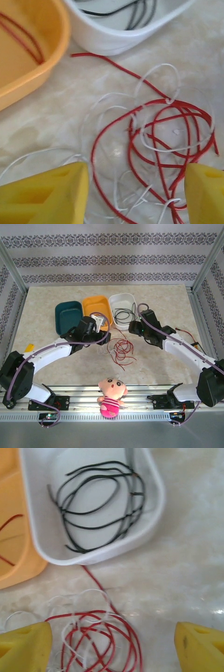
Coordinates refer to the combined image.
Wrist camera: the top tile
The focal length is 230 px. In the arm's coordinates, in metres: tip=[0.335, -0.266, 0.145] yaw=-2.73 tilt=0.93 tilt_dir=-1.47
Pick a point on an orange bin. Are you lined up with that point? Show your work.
Orange bin: pixel (61, 26)
Where the gripper would land, going straight down: (83, 182)
Gap right in the image ≈ -0.039 m
Gap up in the image ≈ 0.112 m
Image right, in the arm's axes = (cos(yaw), sin(yaw)) = (cos(-2.73), sin(-2.73)) = (-0.916, -0.400)
Image up, in the arm's axes = (-sin(yaw), cos(yaw)) = (0.400, -0.916)
Move = gap right × image right + gap up × image up = -0.039 × (-0.916, -0.400) + 0.112 × (0.400, -0.916) = (0.081, -0.087) m
New position = tip + move = (0.335, -0.266) + (0.081, -0.087) = (0.416, -0.353) m
Distance to move = √(0.081² + (-0.087)²) = 0.119 m
Lined up (within 0.02 m)? 0.119 ≥ 0.02, so no
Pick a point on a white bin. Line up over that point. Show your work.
White bin: pixel (127, 38)
Where the gripper would land, going straight down: (83, 182)
Gap right in the image ≈ 0.017 m
Gap up in the image ≈ 0.118 m
Image right, in the arm's axes = (cos(yaw), sin(yaw)) = (cos(-2.73), sin(-2.73)) = (-0.916, -0.400)
Image up, in the arm's axes = (-sin(yaw), cos(yaw)) = (0.400, -0.916)
Move = gap right × image right + gap up × image up = 0.017 × (-0.916, -0.400) + 0.118 × (0.400, -0.916) = (0.032, -0.115) m
New position = tip + move = (0.335, -0.266) + (0.032, -0.115) = (0.367, -0.381) m
Distance to move = √(0.032² + (-0.115)²) = 0.119 m
Lined up before the move (within 0.02 m)? 0.119 ≥ 0.02, so no
